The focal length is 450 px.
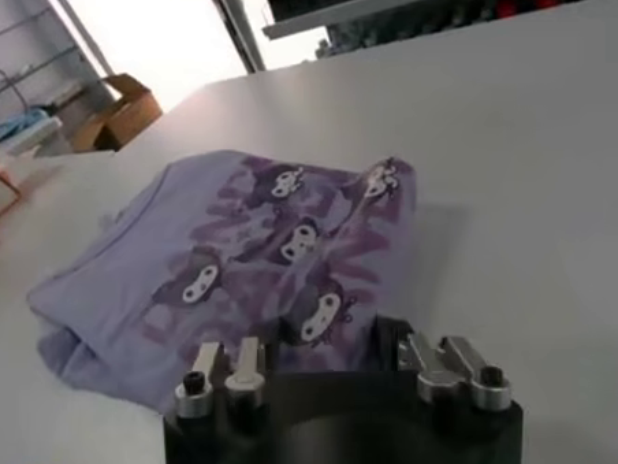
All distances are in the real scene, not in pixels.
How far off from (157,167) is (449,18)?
36.19 inches

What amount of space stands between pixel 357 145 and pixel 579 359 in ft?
0.82

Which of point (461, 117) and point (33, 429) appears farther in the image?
point (461, 117)

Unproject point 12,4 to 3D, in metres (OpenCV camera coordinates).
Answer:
(-1.717, -1.315, 2.645)

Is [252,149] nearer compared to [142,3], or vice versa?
[252,149]

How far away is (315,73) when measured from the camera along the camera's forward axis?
56.4cm

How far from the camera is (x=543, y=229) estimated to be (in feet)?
0.76

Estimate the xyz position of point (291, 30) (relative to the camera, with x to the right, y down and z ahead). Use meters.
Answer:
(-0.045, -0.533, 1.204)

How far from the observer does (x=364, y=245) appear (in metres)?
0.22

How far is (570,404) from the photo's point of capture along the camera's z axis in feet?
0.54

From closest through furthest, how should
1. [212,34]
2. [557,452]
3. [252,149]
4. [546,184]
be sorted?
[557,452], [546,184], [252,149], [212,34]

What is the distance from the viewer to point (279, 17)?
121.6 cm

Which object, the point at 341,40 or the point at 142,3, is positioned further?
the point at 142,3

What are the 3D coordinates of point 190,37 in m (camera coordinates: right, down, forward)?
(-0.593, -0.972, 2.279)

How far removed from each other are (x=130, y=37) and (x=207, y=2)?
67.8 cm

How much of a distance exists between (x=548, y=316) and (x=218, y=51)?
233.0 centimetres

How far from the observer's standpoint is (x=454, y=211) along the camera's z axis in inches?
10.70

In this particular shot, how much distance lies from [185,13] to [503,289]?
2357 millimetres

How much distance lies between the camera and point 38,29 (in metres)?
2.74

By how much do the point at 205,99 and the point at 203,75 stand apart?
1.92 meters

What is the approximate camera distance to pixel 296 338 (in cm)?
21.1

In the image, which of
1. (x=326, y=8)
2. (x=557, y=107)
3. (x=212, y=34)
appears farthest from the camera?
(x=212, y=34)

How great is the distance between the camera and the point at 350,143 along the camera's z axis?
39.1 centimetres
